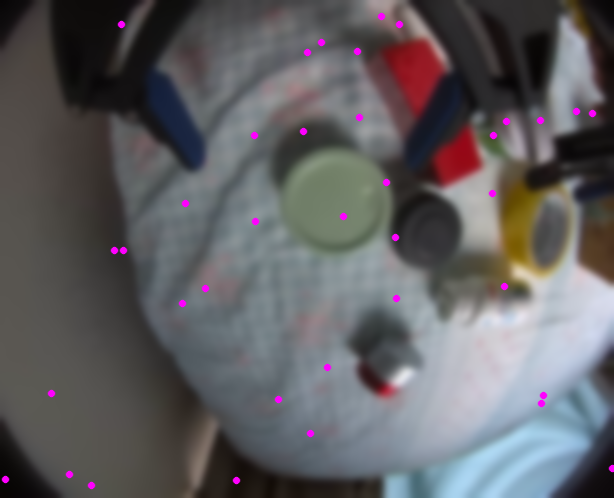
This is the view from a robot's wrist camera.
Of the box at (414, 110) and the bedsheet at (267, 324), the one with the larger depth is the bedsheet.
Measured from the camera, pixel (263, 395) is 23.9 centimeters away.
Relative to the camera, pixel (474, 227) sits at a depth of 17.7 centimeters.
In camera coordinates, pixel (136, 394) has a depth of 28.1 centimeters.
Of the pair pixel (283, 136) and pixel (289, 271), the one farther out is pixel (289, 271).
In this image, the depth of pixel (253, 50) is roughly 14.5 centimeters.
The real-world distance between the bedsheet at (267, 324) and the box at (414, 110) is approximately 21.0 centimeters.
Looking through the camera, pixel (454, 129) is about 7.1 centimeters away.
